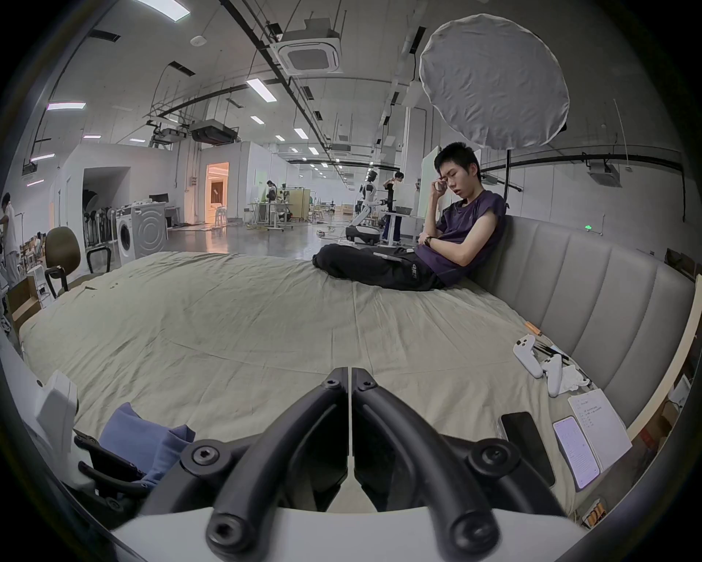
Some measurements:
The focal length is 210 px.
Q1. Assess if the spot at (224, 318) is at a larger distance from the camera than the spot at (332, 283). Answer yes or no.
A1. No.

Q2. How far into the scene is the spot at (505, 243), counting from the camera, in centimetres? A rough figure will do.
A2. 70cm.

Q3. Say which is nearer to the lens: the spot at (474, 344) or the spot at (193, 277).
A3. The spot at (474, 344).

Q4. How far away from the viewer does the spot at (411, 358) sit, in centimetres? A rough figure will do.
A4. 40cm.

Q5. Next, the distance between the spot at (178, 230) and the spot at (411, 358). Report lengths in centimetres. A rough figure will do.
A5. 750cm.

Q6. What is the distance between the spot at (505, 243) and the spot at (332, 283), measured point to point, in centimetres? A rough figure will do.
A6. 73cm.

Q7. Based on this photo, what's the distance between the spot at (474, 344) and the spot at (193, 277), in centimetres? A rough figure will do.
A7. 98cm.

